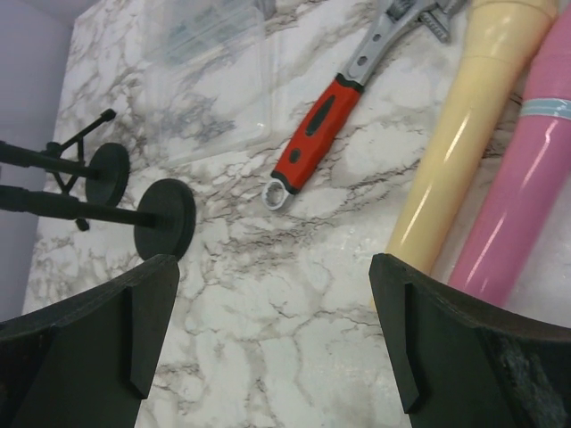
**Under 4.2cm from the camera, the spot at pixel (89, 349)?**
no

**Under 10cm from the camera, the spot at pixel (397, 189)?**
no

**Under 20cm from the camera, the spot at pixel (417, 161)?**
no

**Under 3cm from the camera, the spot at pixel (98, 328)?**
no

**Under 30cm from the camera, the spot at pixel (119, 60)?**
no

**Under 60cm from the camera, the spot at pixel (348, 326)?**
yes

